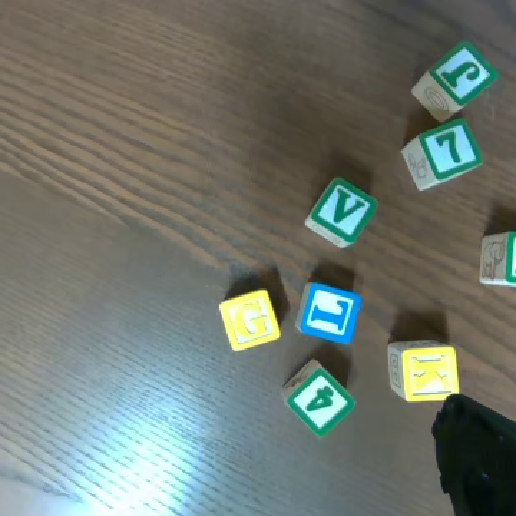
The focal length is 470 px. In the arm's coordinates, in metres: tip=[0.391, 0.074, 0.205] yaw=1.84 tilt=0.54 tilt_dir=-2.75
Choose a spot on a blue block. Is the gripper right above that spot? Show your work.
Blue block: pixel (328, 310)
Where the gripper would land: (226, 339)
Gap right in the image ~ 0.059 m
Gap up in the image ~ 0.018 m
Image right, in the arm's axes = (cos(yaw), sin(yaw)) = (cos(1.84), sin(1.84)) = (-0.266, 0.964)
Image up, in the arm's axes = (-sin(yaw), cos(yaw)) = (-0.964, -0.266)
Move = gap right * image right + gap up * image up = 0.059 * (-0.266, 0.964) + 0.018 * (-0.964, -0.266) = (-0.033, 0.052) m
New position = tip + move = (0.391, 0.074) + (-0.033, 0.052) = (0.358, 0.126) m
Distance to move = sqrt((-0.033)**2 + 0.052**2) = 0.062 m
Lined up (within 0.02 m)? 0.062 >= 0.02, so no
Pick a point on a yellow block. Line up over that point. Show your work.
Yellow block: pixel (247, 310)
Where the gripper would land: (226, 339)
Gap right in the image ~ 0.012 m
Gap up in the image ~ 0.017 m
Image right, in the arm's axes = (cos(yaw), sin(yaw)) = (cos(1.84), sin(1.84)) = (-0.266, 0.964)
Image up, in the arm's axes = (-sin(yaw), cos(yaw)) = (-0.964, -0.266)
Move = gap right * image right + gap up * image up = 0.012 * (-0.266, 0.964) + 0.017 * (-0.964, -0.266) = (-0.020, 0.007) m
New position = tip + move = (0.391, 0.074) + (-0.020, 0.007) = (0.371, 0.081) m
Distance to move = sqrt((-0.020)**2 + 0.007**2) = 0.021 m
Lined up before moving (within 0.02 m)? 0.021 >= 0.02, so no
